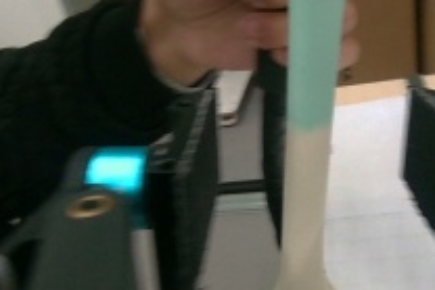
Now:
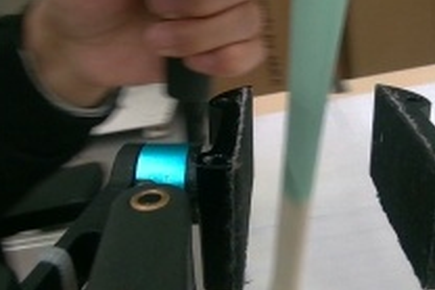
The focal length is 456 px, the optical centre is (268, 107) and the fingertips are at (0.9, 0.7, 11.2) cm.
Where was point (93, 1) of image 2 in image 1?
out of view
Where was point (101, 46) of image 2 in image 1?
[199, 30]
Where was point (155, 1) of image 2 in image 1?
out of view
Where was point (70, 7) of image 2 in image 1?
out of view
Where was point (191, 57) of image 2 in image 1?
[277, 49]
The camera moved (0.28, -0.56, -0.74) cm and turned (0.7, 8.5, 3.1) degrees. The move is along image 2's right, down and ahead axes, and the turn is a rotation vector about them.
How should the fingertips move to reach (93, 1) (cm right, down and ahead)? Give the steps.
Same point in image 1: out of view, so can't triangulate
Estimated depth ~ 19.4 cm
Right of the camera = (x - centre x) * depth / focal length = (93 - 268) * 19.4 / 456 = -7.4 cm
Down from the camera = (y - centre y) * depth / focal length = (1 - 107) * 19.4 / 456 = -4.5 cm
Offset = (right, down, depth) - fingertips = (-7.4, -4.5, 19.4) - (0.9, 0.7, 11.2) = (-8.3, -5.2, 8.2) cm
Is that point where the fingertips would close? no
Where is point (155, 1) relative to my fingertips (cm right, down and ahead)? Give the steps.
Same point in image 1: out of view, so can't triangulate
Estimated depth ~ 17.7 cm
Right of the camera = (x - centre x) * depth / focal length = (155 - 268) * 17.7 / 456 = -4.4 cm
Down from the camera = (y - centre y) * depth / focal length = (1 - 107) * 17.7 / 456 = -4.1 cm
Offset = (right, down, depth) - fingertips = (-4.4, -4.1, 17.7) - (0.9, 0.7, 11.2) = (-5.3, -4.8, 6.5) cm
Is that point where the fingertips would close? no
